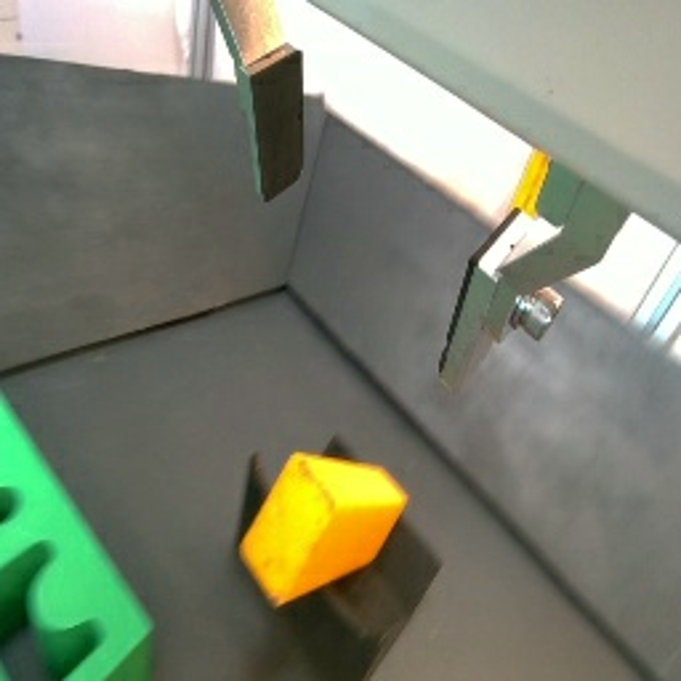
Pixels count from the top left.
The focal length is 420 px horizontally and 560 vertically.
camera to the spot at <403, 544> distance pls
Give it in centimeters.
33.1
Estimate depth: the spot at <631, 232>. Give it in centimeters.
49.0
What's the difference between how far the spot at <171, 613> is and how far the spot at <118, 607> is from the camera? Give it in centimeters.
5.4
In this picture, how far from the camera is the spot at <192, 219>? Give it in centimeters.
47.9
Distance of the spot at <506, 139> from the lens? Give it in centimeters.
56.3
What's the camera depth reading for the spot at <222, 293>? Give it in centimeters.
49.8
